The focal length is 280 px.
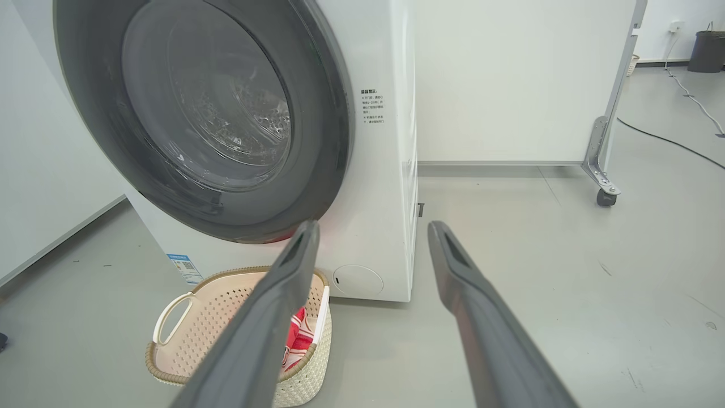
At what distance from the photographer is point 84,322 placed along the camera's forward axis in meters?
0.699

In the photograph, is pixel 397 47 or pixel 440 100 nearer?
pixel 397 47

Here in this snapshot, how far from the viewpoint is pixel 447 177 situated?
1.112 meters

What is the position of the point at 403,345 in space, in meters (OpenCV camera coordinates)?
(0.086, 0.246, 0.556)

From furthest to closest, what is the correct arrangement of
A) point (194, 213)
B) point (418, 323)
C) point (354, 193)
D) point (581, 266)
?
point (581, 266) → point (418, 323) → point (194, 213) → point (354, 193)

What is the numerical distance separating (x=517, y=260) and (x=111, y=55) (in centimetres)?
90.7

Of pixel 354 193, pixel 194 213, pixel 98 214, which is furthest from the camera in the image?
pixel 98 214

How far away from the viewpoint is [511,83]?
0.826 m

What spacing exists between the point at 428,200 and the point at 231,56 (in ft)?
2.446

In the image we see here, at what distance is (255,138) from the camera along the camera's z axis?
479 millimetres

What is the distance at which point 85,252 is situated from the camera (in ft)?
3.217

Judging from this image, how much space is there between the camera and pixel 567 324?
0.547 metres

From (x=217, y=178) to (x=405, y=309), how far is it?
475 millimetres

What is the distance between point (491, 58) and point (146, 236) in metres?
1.311

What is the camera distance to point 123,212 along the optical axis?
47.42 inches

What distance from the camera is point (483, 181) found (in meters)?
1.056

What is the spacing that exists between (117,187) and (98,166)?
0.343ft

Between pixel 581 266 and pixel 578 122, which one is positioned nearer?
pixel 581 266

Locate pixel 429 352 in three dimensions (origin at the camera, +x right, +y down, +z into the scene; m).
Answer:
(0.135, 0.252, 0.539)

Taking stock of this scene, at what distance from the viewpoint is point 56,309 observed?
0.753 m

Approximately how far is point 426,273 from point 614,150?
108.3cm

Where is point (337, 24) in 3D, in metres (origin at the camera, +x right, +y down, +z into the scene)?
(-0.028, -0.235, 0.325)
